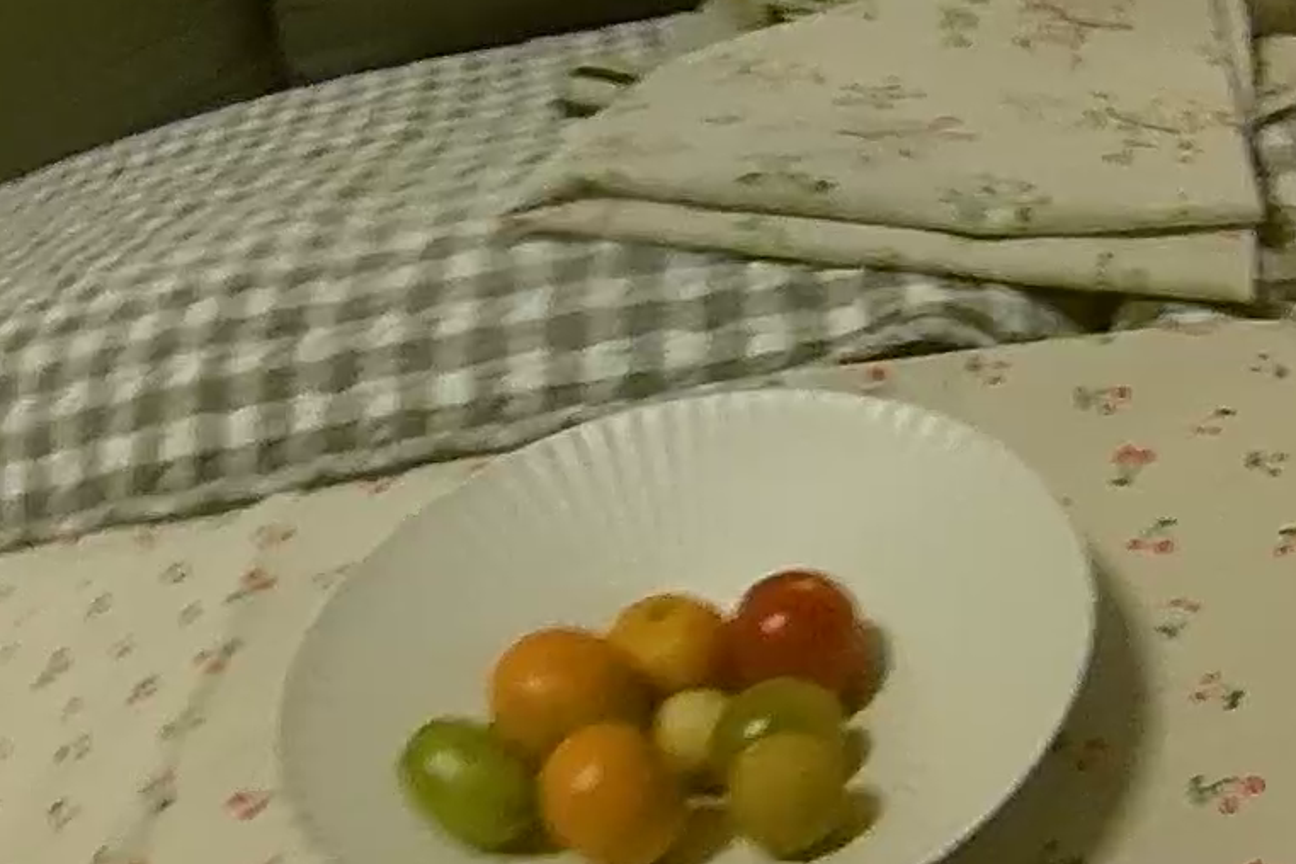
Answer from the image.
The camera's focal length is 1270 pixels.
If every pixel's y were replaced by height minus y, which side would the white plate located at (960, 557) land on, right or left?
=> right
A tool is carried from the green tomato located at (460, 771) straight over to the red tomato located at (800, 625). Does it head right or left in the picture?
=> right
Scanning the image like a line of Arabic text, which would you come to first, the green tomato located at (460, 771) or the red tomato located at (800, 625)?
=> the red tomato
